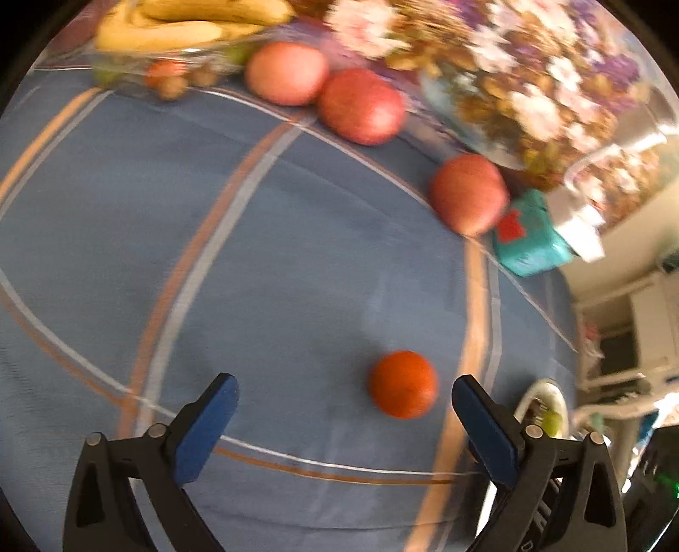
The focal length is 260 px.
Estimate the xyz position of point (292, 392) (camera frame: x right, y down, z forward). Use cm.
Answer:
(-2.7, 4.9, 12.9)

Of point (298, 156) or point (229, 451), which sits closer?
point (229, 451)

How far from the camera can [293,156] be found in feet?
0.547

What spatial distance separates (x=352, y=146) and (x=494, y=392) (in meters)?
0.253

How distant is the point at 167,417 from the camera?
95mm

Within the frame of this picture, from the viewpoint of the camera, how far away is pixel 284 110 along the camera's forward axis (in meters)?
0.179

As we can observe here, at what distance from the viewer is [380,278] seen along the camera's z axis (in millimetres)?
171

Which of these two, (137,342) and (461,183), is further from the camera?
(461,183)

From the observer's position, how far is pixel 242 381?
0.119 metres

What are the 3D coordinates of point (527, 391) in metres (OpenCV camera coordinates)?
(0.211, 0.106, 0.231)

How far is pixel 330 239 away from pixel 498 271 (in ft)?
0.666

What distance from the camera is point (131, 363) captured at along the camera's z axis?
9.4cm

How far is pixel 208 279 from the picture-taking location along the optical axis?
0.123 meters

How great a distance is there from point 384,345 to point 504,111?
0.272 m

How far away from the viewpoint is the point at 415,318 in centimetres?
17.5

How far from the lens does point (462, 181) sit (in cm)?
19.0

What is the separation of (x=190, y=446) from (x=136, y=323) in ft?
0.248

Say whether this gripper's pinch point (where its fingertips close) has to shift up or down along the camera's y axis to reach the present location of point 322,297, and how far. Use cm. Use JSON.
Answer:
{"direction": "up", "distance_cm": 3.6}

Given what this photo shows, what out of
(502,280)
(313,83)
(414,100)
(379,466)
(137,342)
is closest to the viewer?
(137,342)

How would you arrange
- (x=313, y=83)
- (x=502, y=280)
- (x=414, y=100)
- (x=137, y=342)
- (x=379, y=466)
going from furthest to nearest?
(x=502, y=280) > (x=414, y=100) > (x=313, y=83) > (x=379, y=466) > (x=137, y=342)

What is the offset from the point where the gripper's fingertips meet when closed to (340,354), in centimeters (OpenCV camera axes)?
(-0.1, -0.3, 1.6)

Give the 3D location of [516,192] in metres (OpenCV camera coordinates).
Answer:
(0.222, -0.136, 0.260)

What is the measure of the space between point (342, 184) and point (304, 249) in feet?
0.213

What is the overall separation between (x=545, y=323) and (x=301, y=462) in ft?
1.223

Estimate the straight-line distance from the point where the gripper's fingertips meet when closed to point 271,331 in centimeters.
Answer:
4.1

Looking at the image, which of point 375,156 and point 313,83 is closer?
point 313,83

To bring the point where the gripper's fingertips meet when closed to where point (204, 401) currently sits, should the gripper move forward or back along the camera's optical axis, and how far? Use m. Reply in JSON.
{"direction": "back", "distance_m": 0.053}
